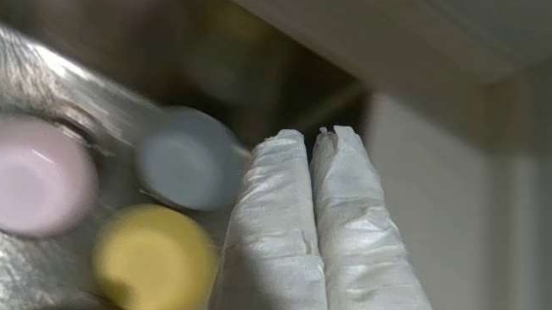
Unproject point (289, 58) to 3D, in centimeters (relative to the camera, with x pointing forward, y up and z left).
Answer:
(57.3, 10.0, -1.2)

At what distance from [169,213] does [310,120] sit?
0.196 meters

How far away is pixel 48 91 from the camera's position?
640 millimetres

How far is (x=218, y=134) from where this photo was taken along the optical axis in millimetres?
691

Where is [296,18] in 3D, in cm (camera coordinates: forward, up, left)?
(55.4, 13.6, -1.9)

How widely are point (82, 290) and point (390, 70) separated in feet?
1.339

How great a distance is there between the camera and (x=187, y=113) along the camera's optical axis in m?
0.677

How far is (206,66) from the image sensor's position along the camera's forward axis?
0.609 meters

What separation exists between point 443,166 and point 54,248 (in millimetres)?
427

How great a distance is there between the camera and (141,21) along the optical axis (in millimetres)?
569

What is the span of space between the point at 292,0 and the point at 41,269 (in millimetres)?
379

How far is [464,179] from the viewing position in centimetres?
60.2

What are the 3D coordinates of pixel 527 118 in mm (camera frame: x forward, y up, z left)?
(648, 42, -292)

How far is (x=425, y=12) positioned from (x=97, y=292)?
481 mm

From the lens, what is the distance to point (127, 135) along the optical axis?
66.4 cm

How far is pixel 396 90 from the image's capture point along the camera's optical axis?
1.955 feet

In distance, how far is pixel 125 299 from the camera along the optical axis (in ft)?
1.862

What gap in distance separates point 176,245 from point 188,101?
17.6 cm
